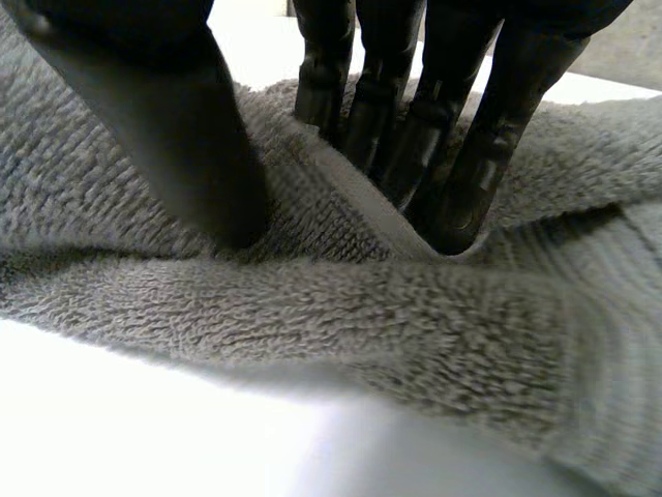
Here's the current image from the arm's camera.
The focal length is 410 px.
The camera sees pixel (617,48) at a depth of 0.53 m.
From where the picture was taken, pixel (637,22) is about 0.51 m away.
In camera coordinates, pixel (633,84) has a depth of 0.53 m.
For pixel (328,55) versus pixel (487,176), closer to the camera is pixel (487,176).
